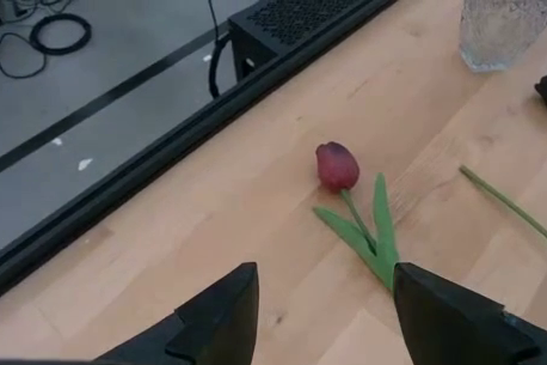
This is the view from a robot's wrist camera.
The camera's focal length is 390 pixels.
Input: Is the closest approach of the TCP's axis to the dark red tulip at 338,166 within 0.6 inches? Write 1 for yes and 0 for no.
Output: 0
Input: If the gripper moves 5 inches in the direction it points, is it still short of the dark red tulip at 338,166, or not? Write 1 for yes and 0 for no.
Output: 1
